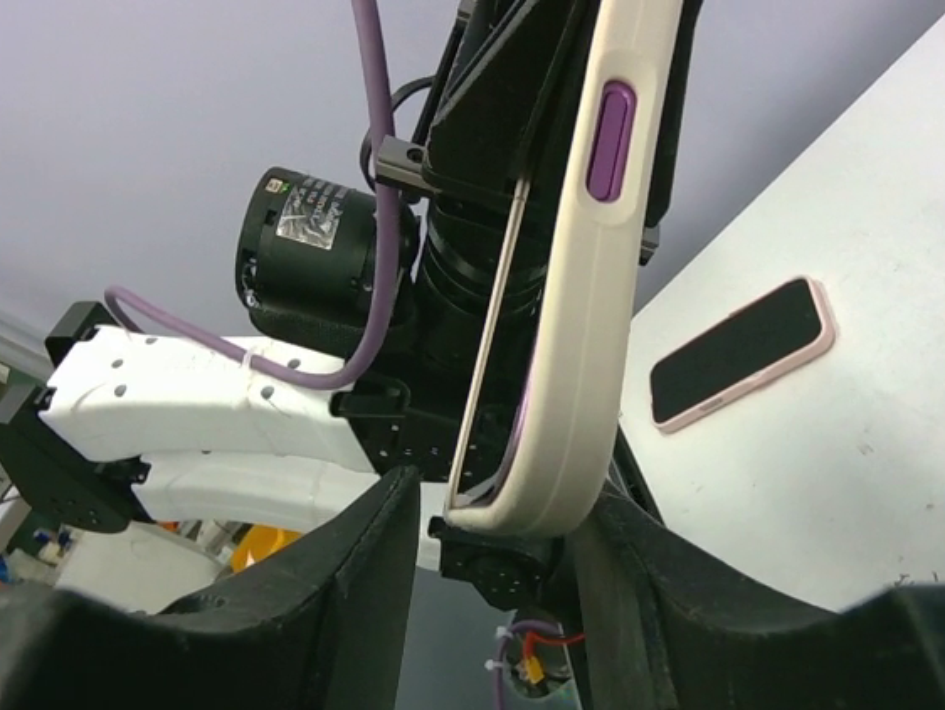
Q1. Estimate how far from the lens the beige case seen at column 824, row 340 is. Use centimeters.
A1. around 44.4 centimeters

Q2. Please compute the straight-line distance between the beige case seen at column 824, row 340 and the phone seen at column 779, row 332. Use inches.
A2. around 1.4 inches

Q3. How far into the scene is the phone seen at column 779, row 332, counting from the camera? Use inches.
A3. around 18.7 inches

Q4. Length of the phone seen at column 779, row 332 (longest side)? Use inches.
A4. around 5.9 inches

